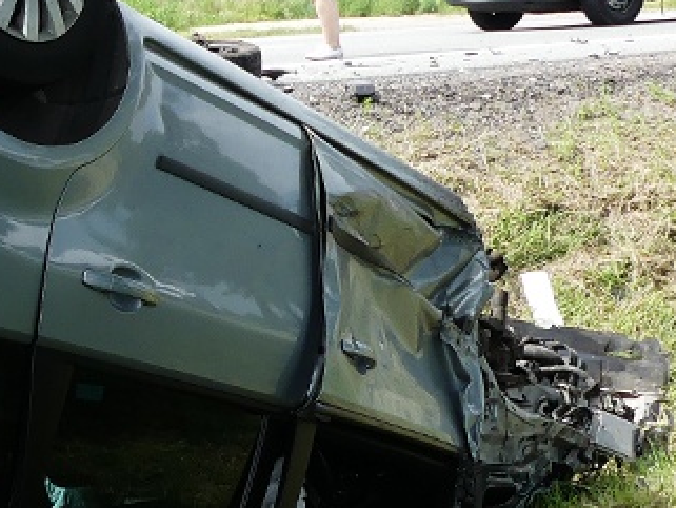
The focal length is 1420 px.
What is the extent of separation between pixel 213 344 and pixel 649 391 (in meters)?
3.28

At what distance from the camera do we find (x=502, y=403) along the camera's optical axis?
4420 millimetres

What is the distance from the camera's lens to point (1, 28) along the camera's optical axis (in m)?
2.53

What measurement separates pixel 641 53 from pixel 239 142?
767 cm

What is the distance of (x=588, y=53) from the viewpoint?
421 inches

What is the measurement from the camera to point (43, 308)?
2626 millimetres

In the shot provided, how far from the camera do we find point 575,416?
197 inches

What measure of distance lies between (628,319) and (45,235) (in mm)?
4660

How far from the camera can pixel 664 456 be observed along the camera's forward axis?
5243 millimetres

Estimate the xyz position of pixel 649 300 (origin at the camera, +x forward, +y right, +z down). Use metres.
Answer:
(7.01, 1.44, 0.22)

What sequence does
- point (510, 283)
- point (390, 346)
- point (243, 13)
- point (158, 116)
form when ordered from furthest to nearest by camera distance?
point (243, 13) → point (510, 283) → point (390, 346) → point (158, 116)

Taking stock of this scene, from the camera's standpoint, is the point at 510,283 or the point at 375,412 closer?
the point at 375,412

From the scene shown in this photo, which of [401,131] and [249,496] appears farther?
[401,131]

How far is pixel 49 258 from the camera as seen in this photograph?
2633 mm

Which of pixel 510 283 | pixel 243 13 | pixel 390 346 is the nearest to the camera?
pixel 390 346

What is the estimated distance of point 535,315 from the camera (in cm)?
668

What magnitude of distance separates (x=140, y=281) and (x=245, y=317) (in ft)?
1.14

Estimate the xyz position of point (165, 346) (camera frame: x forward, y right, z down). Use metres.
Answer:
(2.87, -0.35, 0.19)

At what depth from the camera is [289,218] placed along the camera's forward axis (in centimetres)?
340

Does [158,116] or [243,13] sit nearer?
[158,116]

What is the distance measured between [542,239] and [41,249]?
493 centimetres

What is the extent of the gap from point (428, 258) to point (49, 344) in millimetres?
1870

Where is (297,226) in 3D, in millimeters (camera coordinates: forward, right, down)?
(3427, -97, -65)
